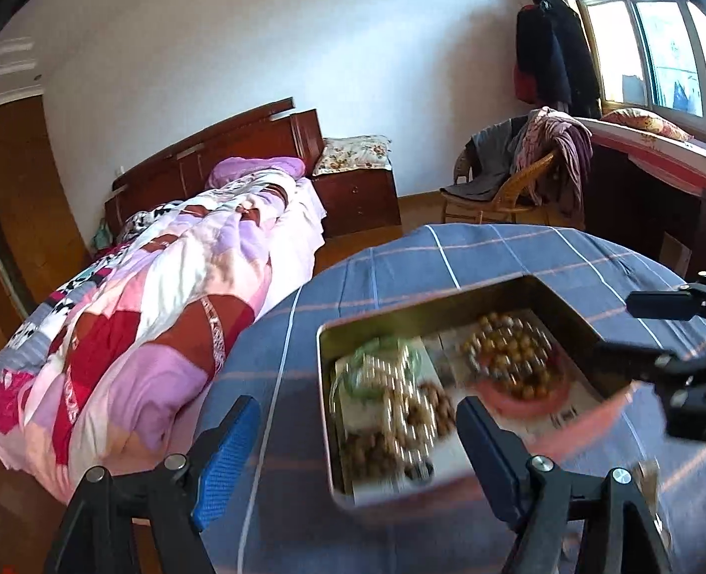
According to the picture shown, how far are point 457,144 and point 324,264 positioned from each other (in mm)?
1445

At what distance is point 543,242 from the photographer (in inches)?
13.94

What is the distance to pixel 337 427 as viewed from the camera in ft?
0.618

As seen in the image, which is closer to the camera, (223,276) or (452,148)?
(223,276)

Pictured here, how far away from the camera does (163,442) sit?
35.8 cm

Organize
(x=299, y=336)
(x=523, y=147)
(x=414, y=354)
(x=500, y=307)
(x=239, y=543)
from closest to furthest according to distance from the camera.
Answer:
(x=239, y=543) → (x=414, y=354) → (x=500, y=307) → (x=299, y=336) → (x=523, y=147)

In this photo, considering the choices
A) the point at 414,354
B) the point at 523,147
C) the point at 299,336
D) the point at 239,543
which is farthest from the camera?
the point at 523,147

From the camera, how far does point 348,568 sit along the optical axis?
0.115m

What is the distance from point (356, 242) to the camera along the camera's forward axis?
2013 mm

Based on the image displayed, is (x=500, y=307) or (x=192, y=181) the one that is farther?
(x=192, y=181)

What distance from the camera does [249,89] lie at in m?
1.874

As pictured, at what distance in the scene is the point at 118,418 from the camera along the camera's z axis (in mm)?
340

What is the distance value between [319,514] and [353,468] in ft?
0.124

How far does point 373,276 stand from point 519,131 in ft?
4.073

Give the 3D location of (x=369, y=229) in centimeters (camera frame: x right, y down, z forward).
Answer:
(11.4, -40.1, 212.0)

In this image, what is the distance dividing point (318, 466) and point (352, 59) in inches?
95.33

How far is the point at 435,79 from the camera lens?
6.126 ft

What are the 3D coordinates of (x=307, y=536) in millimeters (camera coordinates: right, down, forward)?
(-28, 145, 134)

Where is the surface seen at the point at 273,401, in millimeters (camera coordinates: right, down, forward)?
(-66, 92, 233)

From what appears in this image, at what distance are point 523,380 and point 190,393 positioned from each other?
0.446 m

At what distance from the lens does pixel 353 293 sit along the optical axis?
0.339 meters

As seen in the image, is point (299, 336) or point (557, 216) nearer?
point (299, 336)

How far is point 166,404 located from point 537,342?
466 millimetres
